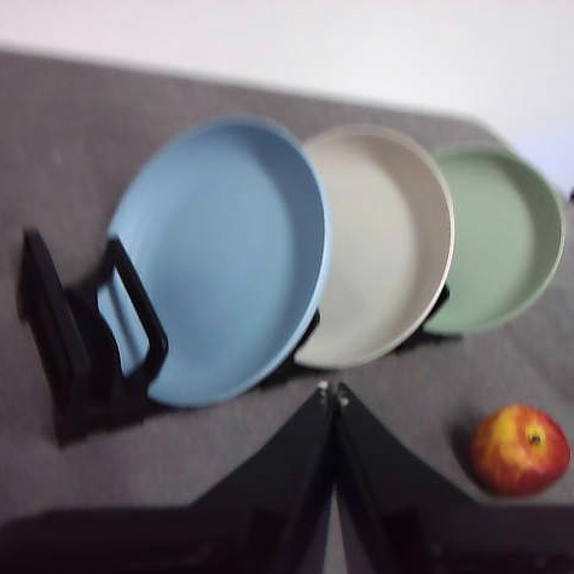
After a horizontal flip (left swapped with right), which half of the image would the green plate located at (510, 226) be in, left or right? left
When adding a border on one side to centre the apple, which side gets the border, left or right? right
